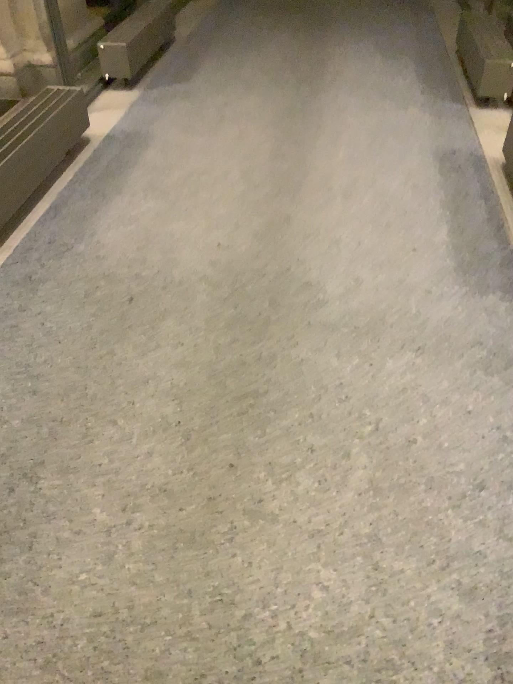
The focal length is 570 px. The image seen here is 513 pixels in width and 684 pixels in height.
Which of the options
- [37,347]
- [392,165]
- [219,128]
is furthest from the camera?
[219,128]

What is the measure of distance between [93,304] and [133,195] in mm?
863

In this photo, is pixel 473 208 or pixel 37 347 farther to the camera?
pixel 473 208

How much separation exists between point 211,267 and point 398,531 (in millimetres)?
1320

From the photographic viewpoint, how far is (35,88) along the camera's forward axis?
3748 millimetres

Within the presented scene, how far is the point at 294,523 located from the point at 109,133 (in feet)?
8.91

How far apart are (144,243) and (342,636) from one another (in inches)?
69.4

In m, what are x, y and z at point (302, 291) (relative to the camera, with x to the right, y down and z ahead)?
(0.18, -0.17, 2.24)

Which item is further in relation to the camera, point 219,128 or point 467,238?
point 219,128

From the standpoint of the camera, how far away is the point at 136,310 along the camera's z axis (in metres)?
2.15

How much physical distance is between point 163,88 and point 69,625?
3621mm

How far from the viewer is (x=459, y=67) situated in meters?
3.87

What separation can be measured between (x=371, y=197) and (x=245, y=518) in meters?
1.86

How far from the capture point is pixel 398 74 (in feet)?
13.9

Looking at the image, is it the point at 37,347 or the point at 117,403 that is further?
the point at 37,347

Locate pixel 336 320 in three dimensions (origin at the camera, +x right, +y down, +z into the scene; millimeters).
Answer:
(304, -53, 2113)

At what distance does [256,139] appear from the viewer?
335cm

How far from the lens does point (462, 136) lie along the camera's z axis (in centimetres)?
341

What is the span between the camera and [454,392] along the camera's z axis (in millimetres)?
1841

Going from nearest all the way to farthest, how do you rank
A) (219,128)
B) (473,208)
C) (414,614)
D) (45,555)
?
(414,614)
(45,555)
(473,208)
(219,128)

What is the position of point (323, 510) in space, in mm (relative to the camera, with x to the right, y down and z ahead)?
(183, 472, 1519)

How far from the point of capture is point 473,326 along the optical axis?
209cm

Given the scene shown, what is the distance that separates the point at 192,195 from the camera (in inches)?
111
